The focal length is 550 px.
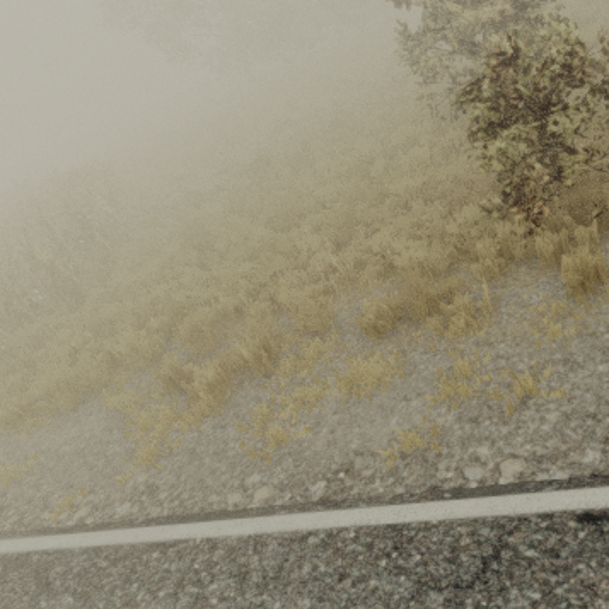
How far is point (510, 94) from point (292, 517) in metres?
5.38

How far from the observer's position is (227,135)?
2482 cm

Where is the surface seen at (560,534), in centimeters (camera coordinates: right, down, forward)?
(167, 148, 348)

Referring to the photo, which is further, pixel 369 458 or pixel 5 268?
pixel 5 268

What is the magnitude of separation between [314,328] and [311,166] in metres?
7.53

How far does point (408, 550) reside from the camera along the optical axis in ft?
13.0

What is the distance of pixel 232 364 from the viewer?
749cm

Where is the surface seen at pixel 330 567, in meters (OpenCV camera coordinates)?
(0.22, 1.90, 4.17)

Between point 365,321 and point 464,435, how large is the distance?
2.06 meters

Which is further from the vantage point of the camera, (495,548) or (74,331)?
(74,331)

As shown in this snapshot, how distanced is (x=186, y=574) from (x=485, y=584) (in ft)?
8.20

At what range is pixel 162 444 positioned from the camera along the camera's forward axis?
6.89m

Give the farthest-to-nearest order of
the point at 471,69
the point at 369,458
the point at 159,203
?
1. the point at 159,203
2. the point at 471,69
3. the point at 369,458

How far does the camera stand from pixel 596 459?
3.90 m

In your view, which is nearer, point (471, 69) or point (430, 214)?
point (430, 214)

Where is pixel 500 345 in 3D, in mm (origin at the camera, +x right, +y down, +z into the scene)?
(2013, 411, 5398)

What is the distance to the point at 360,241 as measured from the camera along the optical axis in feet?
27.6

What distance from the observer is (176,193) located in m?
16.6

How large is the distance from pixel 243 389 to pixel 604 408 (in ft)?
13.8

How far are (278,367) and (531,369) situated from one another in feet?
10.5

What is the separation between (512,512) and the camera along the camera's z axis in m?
3.78

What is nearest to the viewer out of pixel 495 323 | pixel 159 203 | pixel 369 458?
pixel 369 458

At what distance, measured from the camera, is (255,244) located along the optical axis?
34.9 feet
